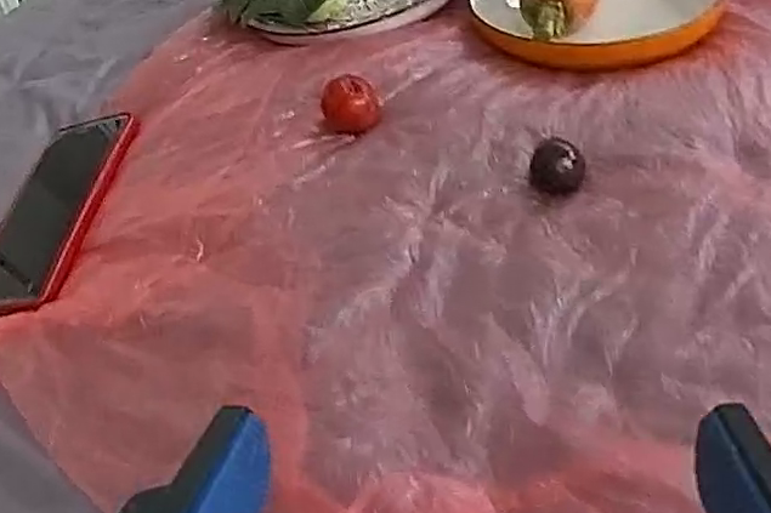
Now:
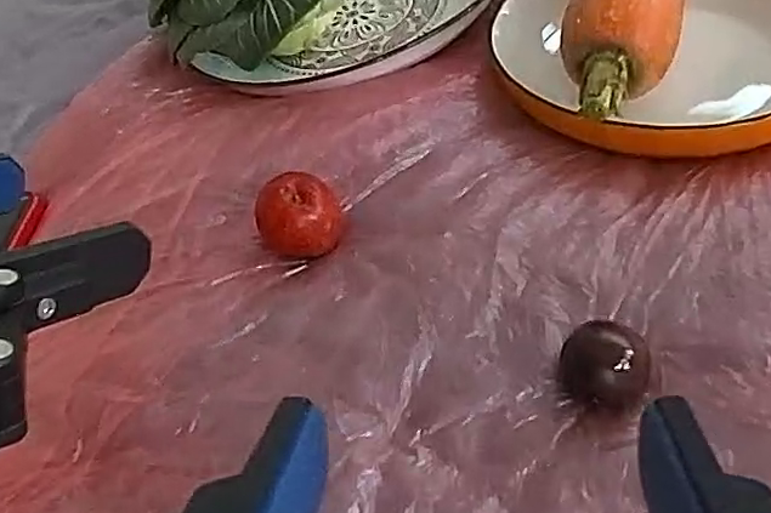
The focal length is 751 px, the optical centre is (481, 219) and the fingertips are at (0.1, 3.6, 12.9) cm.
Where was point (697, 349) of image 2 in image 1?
[614, 158]
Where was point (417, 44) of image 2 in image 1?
[415, 7]
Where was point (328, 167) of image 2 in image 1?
[364, 80]
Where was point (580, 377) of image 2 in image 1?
[543, 172]
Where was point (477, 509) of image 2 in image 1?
[484, 245]
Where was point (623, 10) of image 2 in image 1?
out of view
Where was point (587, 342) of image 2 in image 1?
[545, 149]
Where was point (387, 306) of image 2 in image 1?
[415, 150]
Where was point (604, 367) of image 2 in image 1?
[557, 161]
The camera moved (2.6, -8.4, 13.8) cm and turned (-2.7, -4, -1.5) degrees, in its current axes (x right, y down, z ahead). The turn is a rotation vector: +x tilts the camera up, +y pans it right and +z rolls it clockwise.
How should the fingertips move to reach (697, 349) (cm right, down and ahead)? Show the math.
In image 1: (614, 158)
Lens distortion: small
Without the rotation = (614, 158) rotated by (2.7, 4, 1.5) degrees = (672, 125)
Disparity in y = 125 - 349 = -224 px
Pixels from centre = 125 - 219 = -94 px
Depth = (focal length * move down - pixels from centre * move ahead) / disparity = (751 * (-8.4) - (-94) * 13.8) / (-224) = (-6308.4 - (-1297.2)) / (-224) = -5011.2 / (-224) = 22.4 cm
Right of the camera ≈ 6.7 cm
Down from the camera ≈ 4.1 cm
From the fingertips = (right, down, depth) - fingertips = (6.7, 4.1, 22.4) - (0.1, 3.6, 12.9) = (6.6, 0.5, 9.5) cm
Between the fingers? no
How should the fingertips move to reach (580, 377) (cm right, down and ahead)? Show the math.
In image 1: (543, 172)
Lens distortion: small
Without the rotation = (543, 172) rotated by (2.7, 4, 1.5) degrees = (598, 138)
Disparity in y = 138 - 377 = -239 px
Pixels from centre = 138 - 219 = -81 px
Depth = (focal length * move down - pixels from centre * move ahead) / disparity = (751 * (-8.4) - (-81) * 13.8) / (-239) = (-6308.4 - (-1117.8)) / (-239) = -5190.6 / (-239) = 21.7 cm
Right of the camera = (x - centre x) * depth / focal length = (580 - 481) * 21.7 / 751 = 2.9 cm
Down from the camera = (y - centre y) * depth / focal length = (377 - 219) * 21.7 / 751 = 4.6 cm
From the fingertips = (right, down, depth) - fingertips = (2.9, 4.6, 21.7) - (0.1, 3.6, 12.9) = (2.8, 1.0, 8.8) cm
Between the fingers? no
